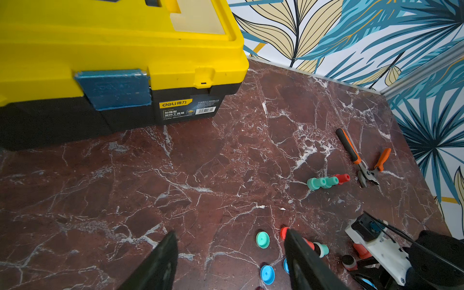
TCP to the blue cap located at x=268, y=275, side/vertical/depth components? No need to be exact. Don't use digits.
Three inches right; ten inches down; four inches forward
